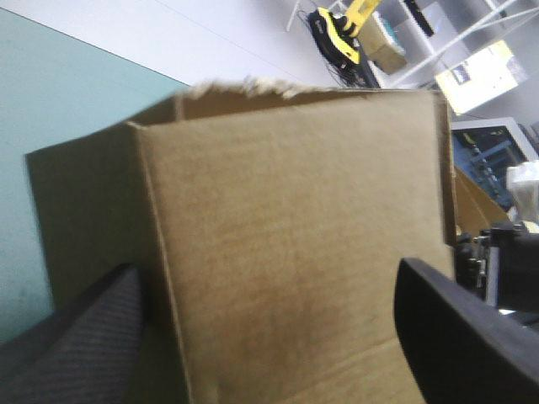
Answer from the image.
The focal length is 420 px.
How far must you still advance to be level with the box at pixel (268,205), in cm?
I'd say 1.7 cm.

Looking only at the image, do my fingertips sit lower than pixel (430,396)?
No.

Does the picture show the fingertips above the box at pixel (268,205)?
No.

